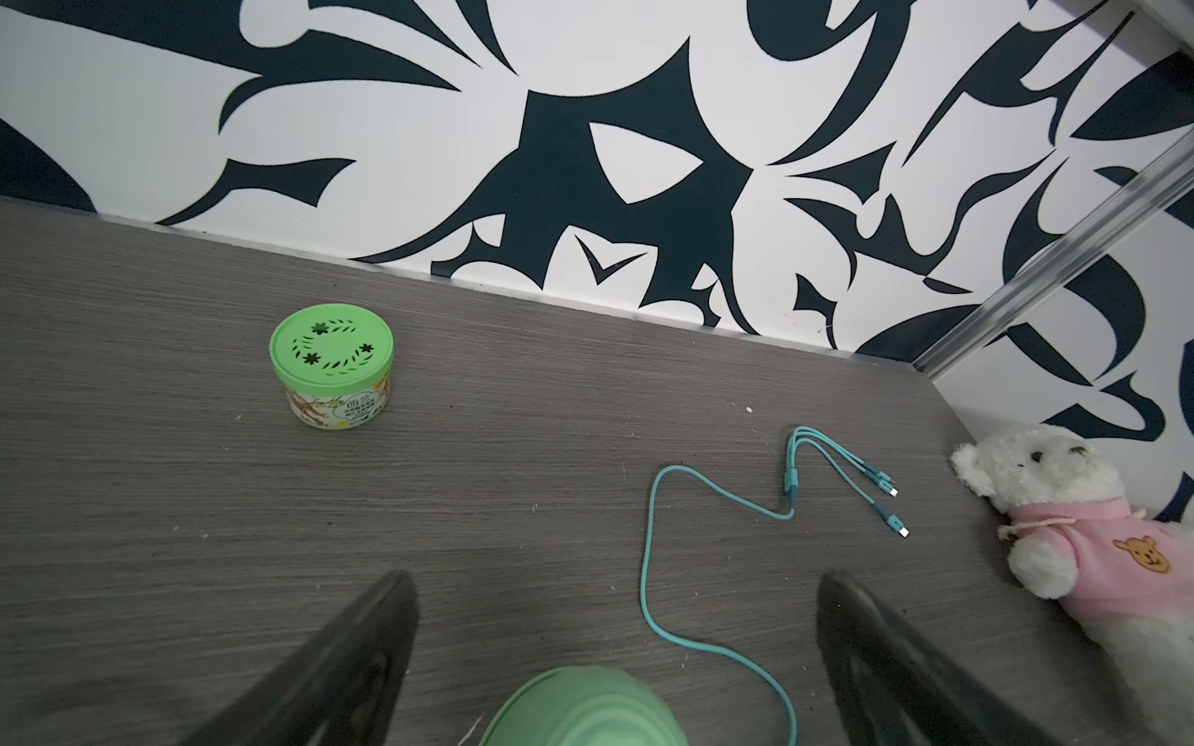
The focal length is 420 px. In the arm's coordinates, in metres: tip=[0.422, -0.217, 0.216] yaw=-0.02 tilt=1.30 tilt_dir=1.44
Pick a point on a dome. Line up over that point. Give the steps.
Dome: pixel (581, 712)
Where the gripper would land: (477, 726)
Error right in the image ≈ 0.021 m
Error up in the image ≈ -0.009 m, ignoring height (the point only appears above the landing spot because of the viewpoint)
Image right, in the arm's axes = (cos(yaw), sin(yaw)) = (cos(-0.02), sin(-0.02)) = (1.000, -0.020)
Image up, in the arm's axes = (-sin(yaw), cos(yaw)) = (0.020, 1.000)
Move = error right · image right + error up · image up = 0.021 · (1.000, -0.020) + (-0.009) · (0.020, 1.000) = (0.021, -0.009) m
Target = tip + move = (0.422, -0.217) + (0.021, -0.009) = (0.443, -0.226) m
Distance to move = √(0.021² + (-0.009)²) = 0.023 m
Already lined up (within 0.02 m)? 0.023 ≥ 0.02, so no
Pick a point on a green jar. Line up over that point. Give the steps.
Green jar: pixel (331, 360)
Where the gripper would land: (477, 726)
Error right in the image ≈ -0.135 m
Error up in the image ≈ 0.157 m
Image right, in the arm's axes = (cos(yaw), sin(yaw)) = (cos(-0.02), sin(-0.02)) = (1.000, -0.020)
Image up, in the arm's axes = (-sin(yaw), cos(yaw)) = (0.020, 1.000)
Move = error right · image right + error up · image up = -0.135 · (1.000, -0.020) + 0.157 · (0.020, 1.000) = (-0.132, 0.160) m
Target = tip + move = (0.422, -0.217) + (-0.132, 0.160) = (0.290, -0.057) m
Distance to move = √((-0.132)² + 0.160²) = 0.207 m
Already lined up (within 0.02 m)? 0.207 ≥ 0.02, so no
